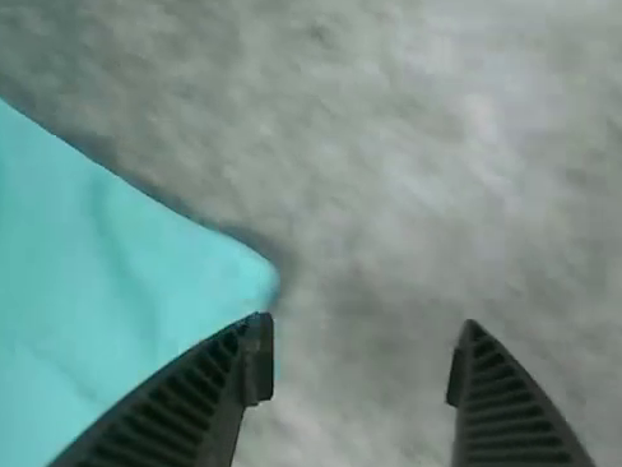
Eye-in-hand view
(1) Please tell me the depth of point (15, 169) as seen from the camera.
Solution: around 148 mm
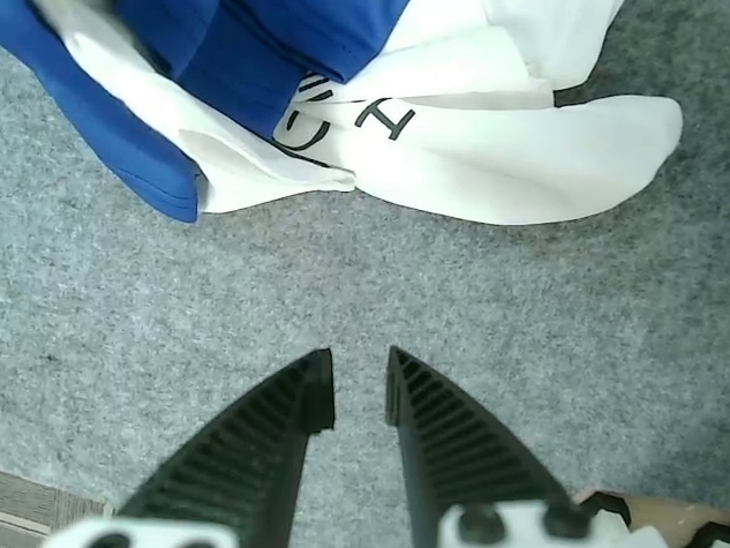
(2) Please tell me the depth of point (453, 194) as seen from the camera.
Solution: around 201 mm
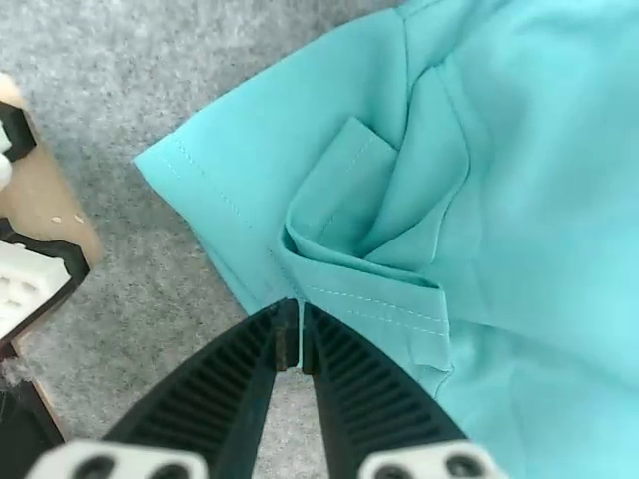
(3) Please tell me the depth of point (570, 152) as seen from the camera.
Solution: around 147 mm
